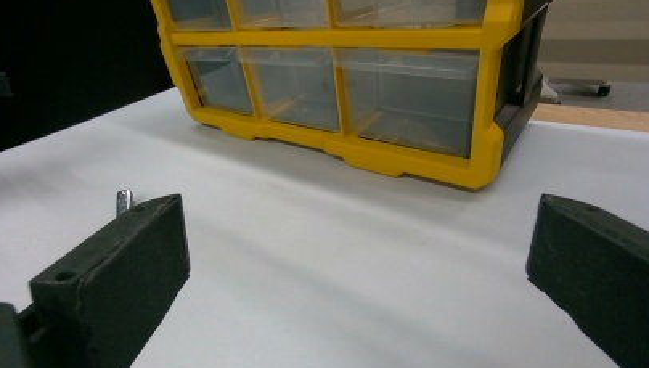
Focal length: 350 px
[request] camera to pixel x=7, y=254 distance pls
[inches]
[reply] Approximately 11.4 in.
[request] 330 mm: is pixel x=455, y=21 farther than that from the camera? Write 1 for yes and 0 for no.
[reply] 0
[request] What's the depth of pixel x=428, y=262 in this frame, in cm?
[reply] Estimated at 21.6 cm.
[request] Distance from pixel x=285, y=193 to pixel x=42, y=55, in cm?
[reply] My estimate is 120.5 cm.
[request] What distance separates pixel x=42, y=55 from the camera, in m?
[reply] It's about 1.071 m away.
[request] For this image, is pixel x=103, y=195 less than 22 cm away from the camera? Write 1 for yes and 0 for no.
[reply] 0
